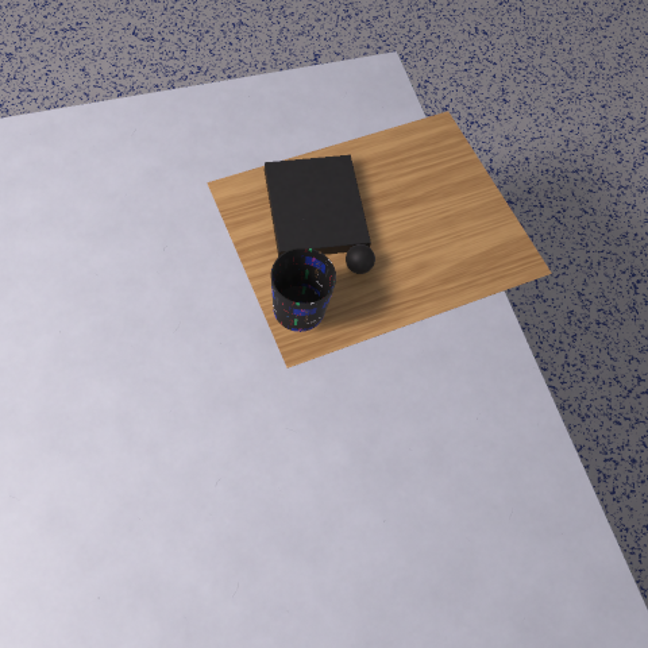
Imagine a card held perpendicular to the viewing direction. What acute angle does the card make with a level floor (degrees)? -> 26
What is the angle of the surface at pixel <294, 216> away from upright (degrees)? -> 90
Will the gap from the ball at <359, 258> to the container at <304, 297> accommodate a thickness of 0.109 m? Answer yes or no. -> No
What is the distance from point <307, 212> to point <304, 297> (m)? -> 0.134
